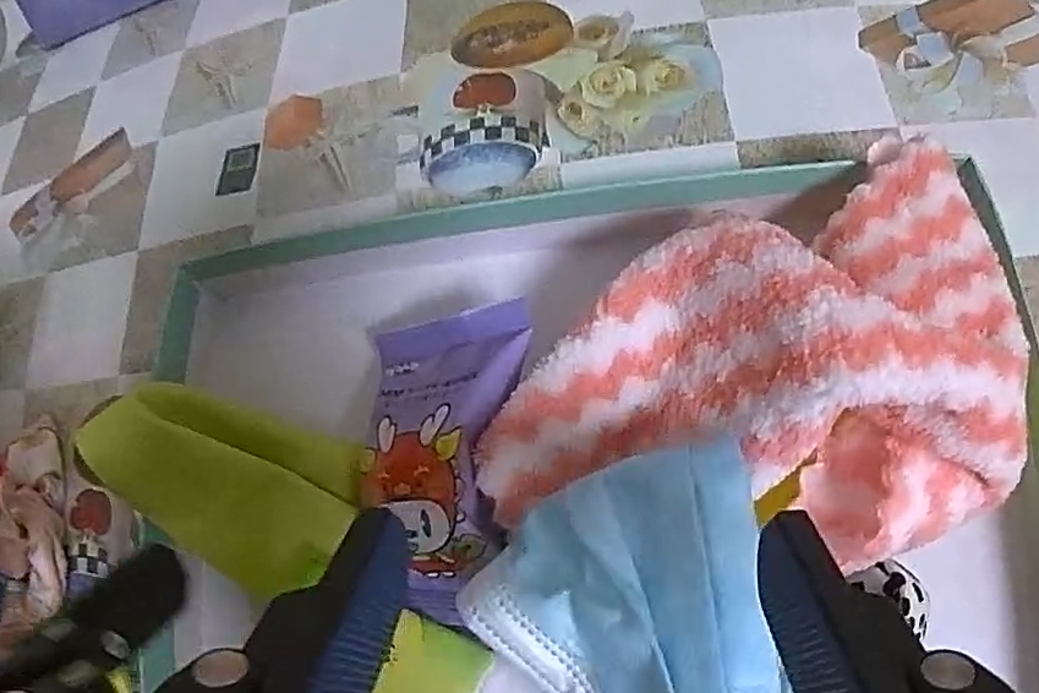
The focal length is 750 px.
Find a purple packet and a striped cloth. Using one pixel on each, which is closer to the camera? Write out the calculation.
Purple packet: pixel (449, 376), depth ≈ 22.0 cm
Striped cloth: pixel (870, 353), depth ≈ 16.1 cm
Compare the depths: 16.1 < 22.0
Closer to the camera: striped cloth
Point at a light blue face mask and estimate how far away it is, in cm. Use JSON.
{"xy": [619, 596], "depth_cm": 15.8}
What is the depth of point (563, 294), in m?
0.260
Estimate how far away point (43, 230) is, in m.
0.326
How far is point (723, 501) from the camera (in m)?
0.163
